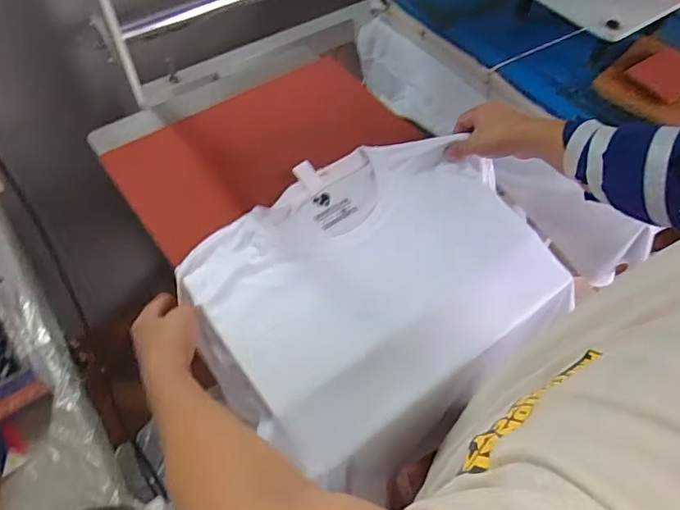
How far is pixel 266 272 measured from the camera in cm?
62.2

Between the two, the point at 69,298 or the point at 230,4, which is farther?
the point at 69,298

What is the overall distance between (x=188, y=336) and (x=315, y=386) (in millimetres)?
142

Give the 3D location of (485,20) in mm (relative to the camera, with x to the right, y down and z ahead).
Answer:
(239, -387, 852)

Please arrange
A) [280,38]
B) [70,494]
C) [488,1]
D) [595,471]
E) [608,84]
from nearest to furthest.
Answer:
[595,471] → [70,494] → [608,84] → [488,1] → [280,38]

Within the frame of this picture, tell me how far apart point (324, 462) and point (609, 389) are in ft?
1.14

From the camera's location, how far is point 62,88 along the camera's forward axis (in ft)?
3.42

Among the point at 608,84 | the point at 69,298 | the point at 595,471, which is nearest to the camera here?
the point at 595,471

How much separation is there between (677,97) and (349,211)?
488 mm

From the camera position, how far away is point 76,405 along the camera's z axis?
666 millimetres

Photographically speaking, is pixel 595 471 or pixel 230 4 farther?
pixel 230 4

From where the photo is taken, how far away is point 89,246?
134.9cm

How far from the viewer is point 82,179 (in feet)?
4.02

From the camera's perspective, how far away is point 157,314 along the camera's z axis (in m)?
0.57

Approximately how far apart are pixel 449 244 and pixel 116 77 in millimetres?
800

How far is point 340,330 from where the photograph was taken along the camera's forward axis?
0.59 m

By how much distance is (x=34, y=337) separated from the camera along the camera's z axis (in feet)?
2.34

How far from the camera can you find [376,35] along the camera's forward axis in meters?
0.99

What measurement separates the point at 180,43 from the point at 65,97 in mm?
303

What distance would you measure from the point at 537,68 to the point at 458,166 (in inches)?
8.53

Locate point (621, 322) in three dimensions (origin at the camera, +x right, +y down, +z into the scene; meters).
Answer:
(0.159, 0.038, 0.293)

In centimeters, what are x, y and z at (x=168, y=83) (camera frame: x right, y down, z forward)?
(-33.4, -33.4, 100.7)

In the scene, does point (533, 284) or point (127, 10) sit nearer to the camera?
point (533, 284)
